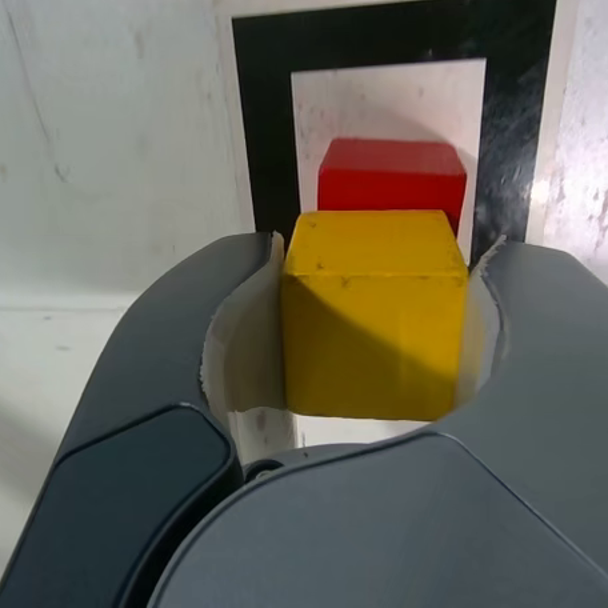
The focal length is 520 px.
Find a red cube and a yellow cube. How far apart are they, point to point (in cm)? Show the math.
Red cube: at (366, 174), depth ≈ 14.5 cm
Yellow cube: at (375, 280), depth ≈ 10.7 cm
Difference in the image plane ≈ 3.1 cm
Depth difference = 14.5 − 10.7 = 3.8 cm
Distance = √(difference in the image plane² + depth difference²) = √(3.1² + 3.8²) = 4.9 cm
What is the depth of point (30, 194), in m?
0.21
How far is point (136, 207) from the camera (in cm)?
20.6
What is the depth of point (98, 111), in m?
0.19
